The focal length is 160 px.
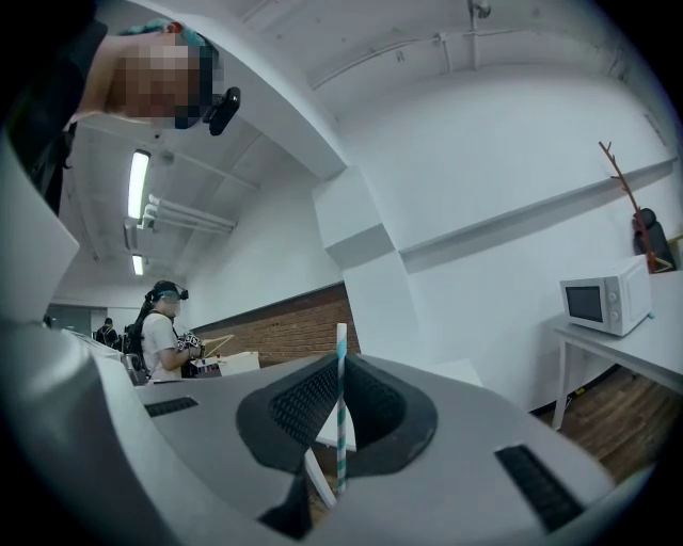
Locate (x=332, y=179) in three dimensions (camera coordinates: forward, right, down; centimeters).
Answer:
(104.8, -7.9, -64.8)

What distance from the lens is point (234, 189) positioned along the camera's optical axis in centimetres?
184.3

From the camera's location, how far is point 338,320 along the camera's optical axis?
1.288 meters

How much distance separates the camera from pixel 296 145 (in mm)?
764

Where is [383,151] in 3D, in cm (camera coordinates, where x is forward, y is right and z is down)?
(106.9, 31.2, -93.0)

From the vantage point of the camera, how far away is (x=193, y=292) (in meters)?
3.002

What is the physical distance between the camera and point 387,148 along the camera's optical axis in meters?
1.054

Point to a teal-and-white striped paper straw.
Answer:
(339, 428)

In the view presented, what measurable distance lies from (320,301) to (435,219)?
1080 millimetres

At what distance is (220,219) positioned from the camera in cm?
196.3

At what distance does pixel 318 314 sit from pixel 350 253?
0.678m

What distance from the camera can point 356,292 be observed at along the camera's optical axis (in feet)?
3.393

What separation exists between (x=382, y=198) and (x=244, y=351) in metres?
2.515

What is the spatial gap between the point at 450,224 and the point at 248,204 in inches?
94.62

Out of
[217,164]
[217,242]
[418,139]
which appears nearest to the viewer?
[418,139]

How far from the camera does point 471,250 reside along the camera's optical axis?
0.860 meters

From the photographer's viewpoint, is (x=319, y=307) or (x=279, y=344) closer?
(x=319, y=307)

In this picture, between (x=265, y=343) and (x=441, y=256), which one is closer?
(x=441, y=256)
